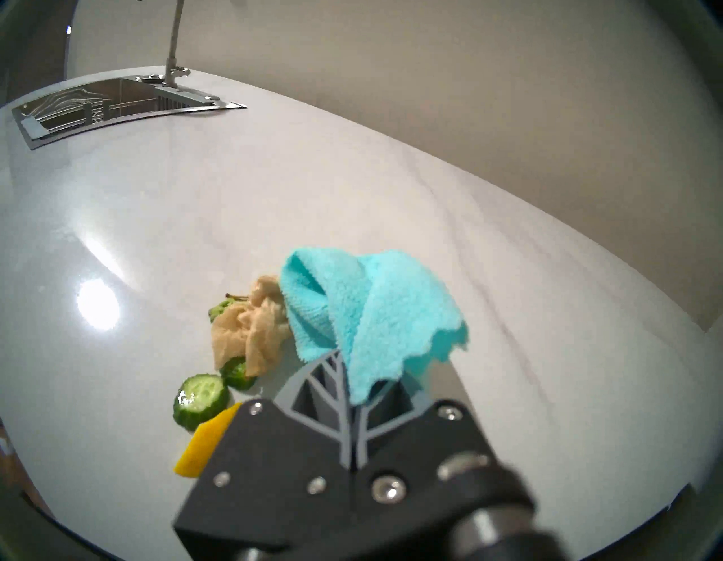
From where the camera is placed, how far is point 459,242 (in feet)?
1.16

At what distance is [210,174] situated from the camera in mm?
307

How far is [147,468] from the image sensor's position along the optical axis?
9.9 cm

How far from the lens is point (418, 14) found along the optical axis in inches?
25.64

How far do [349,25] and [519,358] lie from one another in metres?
1.00

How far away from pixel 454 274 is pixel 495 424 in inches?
6.29

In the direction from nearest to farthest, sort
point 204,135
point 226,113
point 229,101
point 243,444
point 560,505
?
point 243,444
point 560,505
point 204,135
point 226,113
point 229,101

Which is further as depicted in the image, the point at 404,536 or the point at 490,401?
the point at 490,401

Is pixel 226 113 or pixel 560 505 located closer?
pixel 560 505

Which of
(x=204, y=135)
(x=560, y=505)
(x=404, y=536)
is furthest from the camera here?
(x=204, y=135)

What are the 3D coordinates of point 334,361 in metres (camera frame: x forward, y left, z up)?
(0.098, 0.008, -0.030)

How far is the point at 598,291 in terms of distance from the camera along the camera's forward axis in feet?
1.26

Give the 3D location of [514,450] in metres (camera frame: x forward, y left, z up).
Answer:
(0.156, -0.100, -0.110)

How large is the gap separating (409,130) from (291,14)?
56.8 cm

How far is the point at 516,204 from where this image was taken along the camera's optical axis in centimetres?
59.1

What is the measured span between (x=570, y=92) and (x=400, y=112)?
0.49 m

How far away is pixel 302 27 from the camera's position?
30.85 inches

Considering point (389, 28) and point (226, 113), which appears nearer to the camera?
point (226, 113)

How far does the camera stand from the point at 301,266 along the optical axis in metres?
0.13

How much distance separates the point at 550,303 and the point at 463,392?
0.21m

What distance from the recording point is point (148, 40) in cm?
99.2

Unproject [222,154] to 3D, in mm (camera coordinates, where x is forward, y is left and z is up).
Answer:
(359, 186, 170)

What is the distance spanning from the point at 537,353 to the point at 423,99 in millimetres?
810
